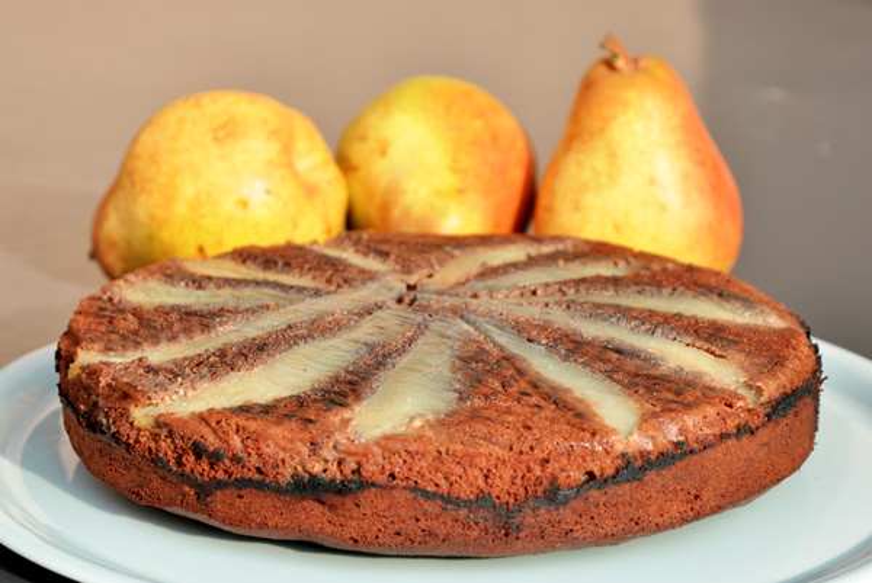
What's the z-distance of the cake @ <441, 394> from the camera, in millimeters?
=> About 465 mm.
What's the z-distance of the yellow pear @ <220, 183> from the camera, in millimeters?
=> About 687 mm.
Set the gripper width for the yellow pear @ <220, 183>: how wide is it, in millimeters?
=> 64 mm
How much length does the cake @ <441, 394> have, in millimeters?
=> Approximately 211 mm.
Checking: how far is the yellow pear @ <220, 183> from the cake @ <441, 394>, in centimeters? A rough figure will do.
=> I'd say 25 cm.
